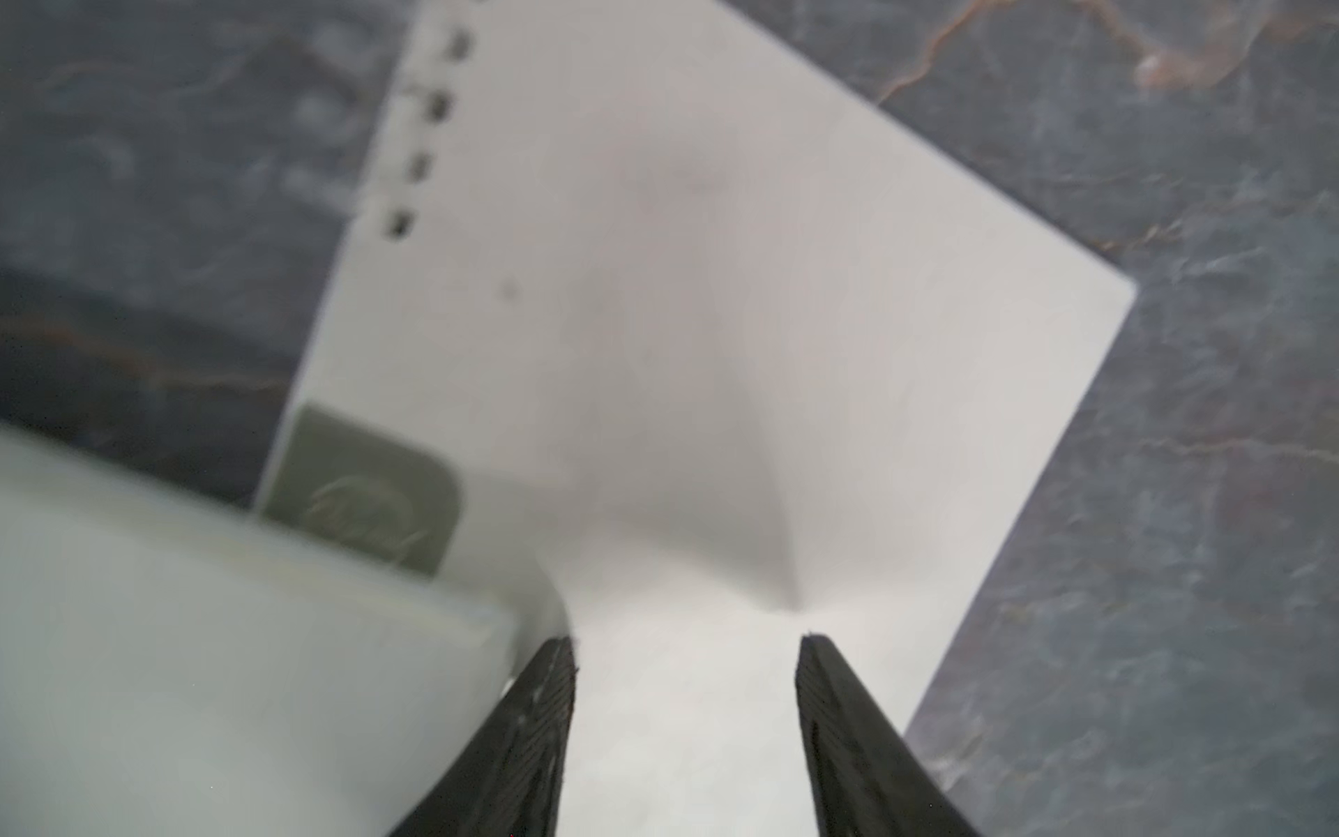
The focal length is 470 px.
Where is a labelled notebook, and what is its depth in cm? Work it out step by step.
Position in the image: (736, 350)
Endpoints: (339, 257), (971, 596)
Span in pixels = √((971 − 339)² + (596 − 257)²) = 717 px
Physical span ≈ 15.8 cm
Depth = focal length × physical span ÷ span in pixels = 470 × 15.8 ÷ 717 = 10.4 cm
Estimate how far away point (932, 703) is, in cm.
12.4
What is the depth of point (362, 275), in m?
0.087
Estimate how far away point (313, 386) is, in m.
0.089
